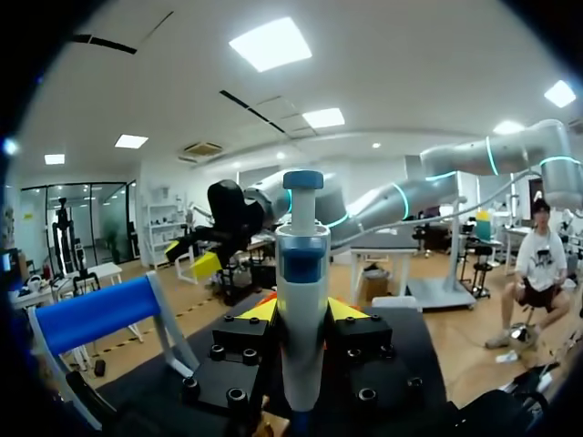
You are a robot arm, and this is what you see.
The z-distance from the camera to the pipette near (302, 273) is eight centimetres.
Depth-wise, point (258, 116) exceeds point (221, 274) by forty-nine centimetres.
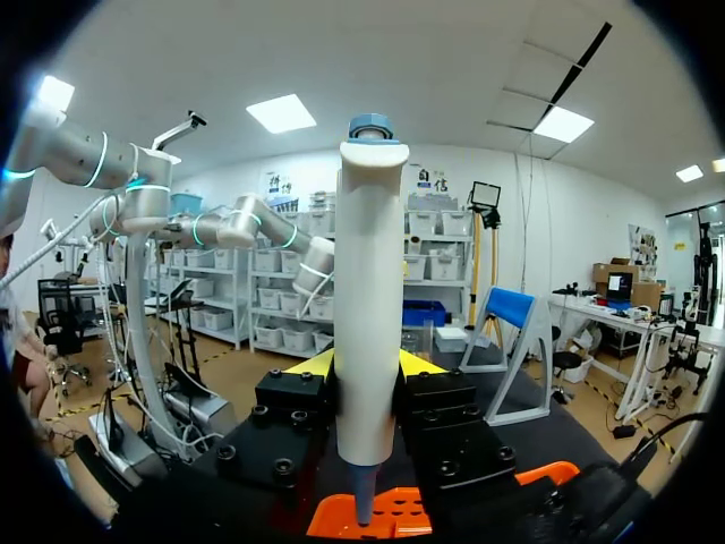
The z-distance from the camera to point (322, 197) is two hundred thirty-three centimetres.
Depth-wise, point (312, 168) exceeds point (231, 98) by one hundred thirty centimetres.
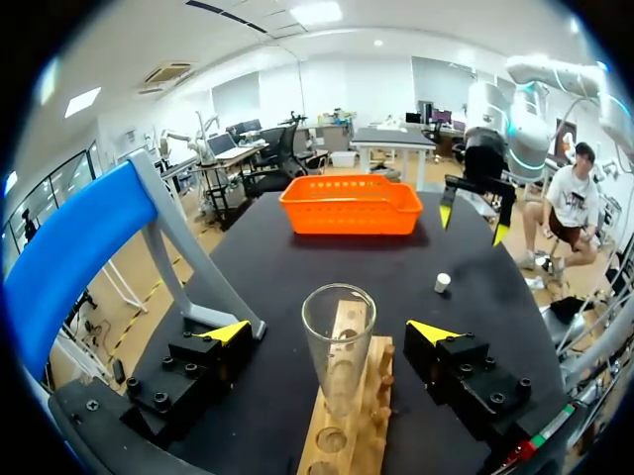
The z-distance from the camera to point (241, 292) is thirty-four centimetres.
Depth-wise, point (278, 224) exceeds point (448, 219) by twenty-one centimetres.
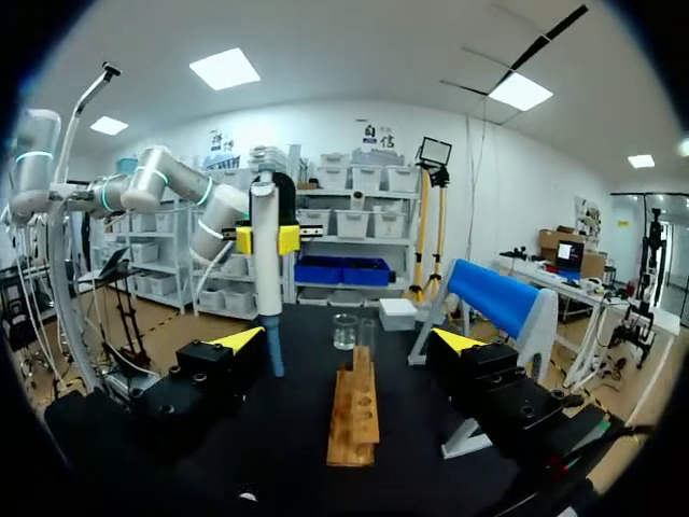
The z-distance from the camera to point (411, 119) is two hundred thirty-five centimetres.
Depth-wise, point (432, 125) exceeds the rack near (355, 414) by two hundred eleven centimetres.
